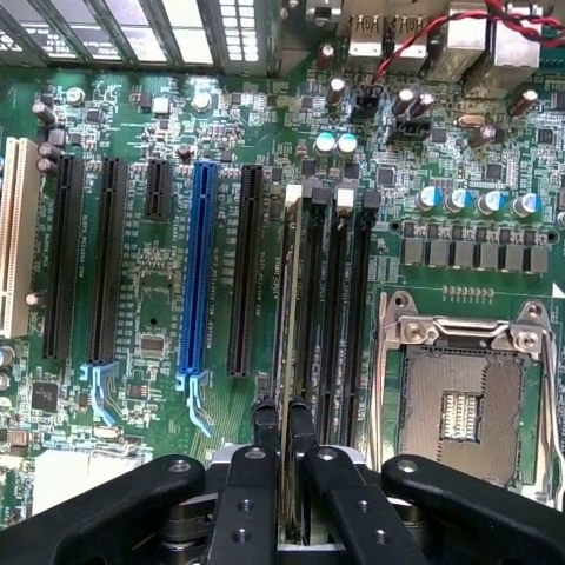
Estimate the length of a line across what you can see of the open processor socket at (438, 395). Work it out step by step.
Actual size ≈ 7.7 cm
Edges: (371, 391), (556, 404)
Size in pixels = √((556 - 371)² + (404 - 391)²) = 185 px
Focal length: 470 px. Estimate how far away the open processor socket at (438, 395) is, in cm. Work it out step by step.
Depth = focal length · actual size / size in pixels = 470 · 7.7 / 185 = 19.6 cm
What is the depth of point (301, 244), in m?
0.200
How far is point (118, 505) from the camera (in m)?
0.089
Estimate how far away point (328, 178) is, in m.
0.203
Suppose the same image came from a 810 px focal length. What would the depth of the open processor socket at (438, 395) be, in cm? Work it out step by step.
Depth = focal length · actual size / size in pixels = 810 · 7.7 / 185 = 33.7 cm
